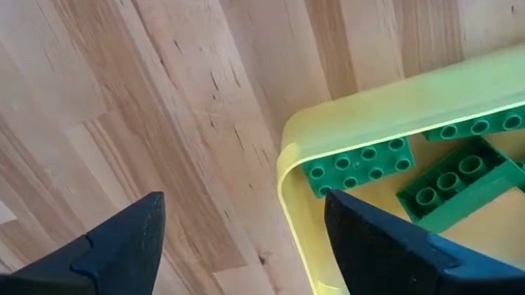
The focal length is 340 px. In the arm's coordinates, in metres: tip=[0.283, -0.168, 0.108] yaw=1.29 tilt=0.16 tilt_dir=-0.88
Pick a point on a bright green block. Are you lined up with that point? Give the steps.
Bright green block: pixel (519, 118)
Going straight down, the gripper lands at: (250, 88)
Gap right in the picture: about 0.147 m
Gap up in the picture: about -0.004 m
Picture right, in the arm's axes = (cos(yaw), sin(yaw)) = (cos(1.29), sin(1.29)) = (0.277, 0.961)
Picture up, in the arm's axes = (-sin(yaw), cos(yaw)) = (-0.961, 0.277)
Move = gap right * picture right + gap up * picture up = 0.147 * (0.277, 0.961) + (-0.004) * (-0.961, 0.277) = (0.045, 0.140) m
Goal = tip + move = (0.283, -0.168) + (0.045, 0.140) = (0.328, -0.028) m
Length of the move = sqrt(0.045^2 + 0.140^2) = 0.147 m
Lined up (within 0.02 m)? 0.147 >= 0.02, so no
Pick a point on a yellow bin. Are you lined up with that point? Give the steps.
Yellow bin: pixel (490, 84)
Going straight down, the gripper lands at: (250, 88)
Gap right in the picture: about 0.113 m
Gap up in the picture: about 0.020 m
Picture right, in the arm's axes = (cos(yaw), sin(yaw)) = (cos(1.29), sin(1.29)) = (0.277, 0.961)
Picture up, in the arm's axes = (-sin(yaw), cos(yaw)) = (-0.961, 0.277)
Move = gap right * picture right + gap up * picture up = 0.113 * (0.277, 0.961) + 0.020 * (-0.961, 0.277) = (0.012, 0.114) m
Goal = tip + move = (0.283, -0.168) + (0.012, 0.114) = (0.295, -0.054) m
Length of the move = sqrt(0.012^2 + 0.114^2) = 0.115 m
Lined up (within 0.02 m)? 0.115 >= 0.02, so no
